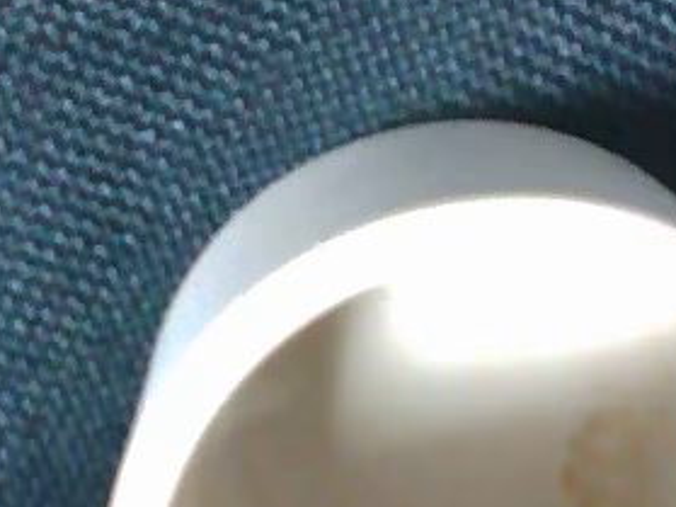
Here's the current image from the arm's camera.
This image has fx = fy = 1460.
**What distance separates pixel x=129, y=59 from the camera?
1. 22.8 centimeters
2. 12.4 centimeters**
2.

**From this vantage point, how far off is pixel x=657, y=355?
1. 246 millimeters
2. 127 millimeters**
2.

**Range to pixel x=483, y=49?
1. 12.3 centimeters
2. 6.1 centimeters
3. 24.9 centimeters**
1.

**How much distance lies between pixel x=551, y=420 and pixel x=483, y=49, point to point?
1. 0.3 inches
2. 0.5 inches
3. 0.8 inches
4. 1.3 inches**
4.

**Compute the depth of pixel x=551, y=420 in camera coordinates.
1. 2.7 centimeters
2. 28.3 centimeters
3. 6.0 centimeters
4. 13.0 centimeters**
4.

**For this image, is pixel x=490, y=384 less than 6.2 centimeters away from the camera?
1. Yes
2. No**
2.

